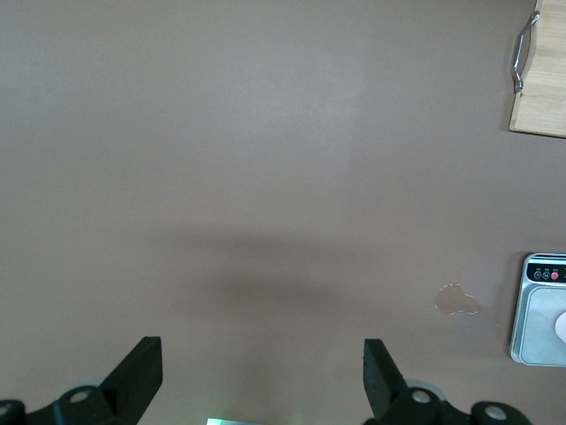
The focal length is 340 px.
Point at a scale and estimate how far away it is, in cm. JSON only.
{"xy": [540, 310], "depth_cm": 57.5}
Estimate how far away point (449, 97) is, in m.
0.550
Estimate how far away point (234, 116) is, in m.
0.557
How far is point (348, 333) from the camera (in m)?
0.622
